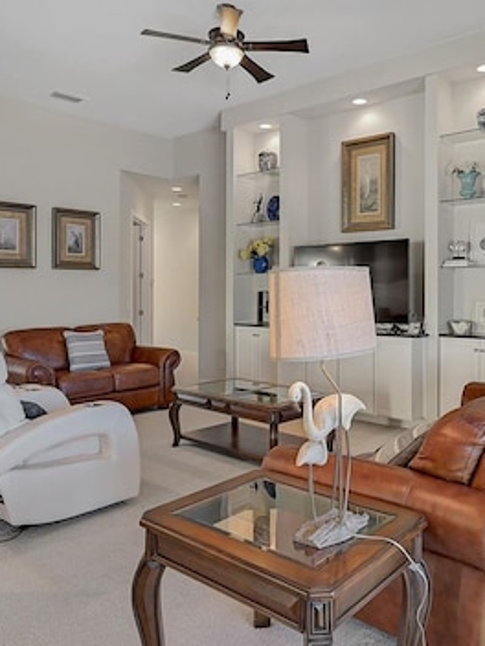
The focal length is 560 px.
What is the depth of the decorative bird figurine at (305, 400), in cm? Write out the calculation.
Opposite edges: (302, 381), (312, 466)
Actual span ≈ 24.5 cm
Apparent span = sqrt((312 - 302)^2 + (466 - 381)^2) = 86 px
Depth = focal length * actual span / apparent span = 560 * 24.5 / 86 = 159.5 cm
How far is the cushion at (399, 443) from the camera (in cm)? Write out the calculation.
Opposite edges: (372, 459), (433, 423)
Actual span ≈ 29.3 cm
Apparent span = sqrt((433 - 372)^2 + (459 - 423)^2) = 71 px
Depth = focal length * actual span / apparent span = 560 * 29.3 / 71 = 231.1 cm
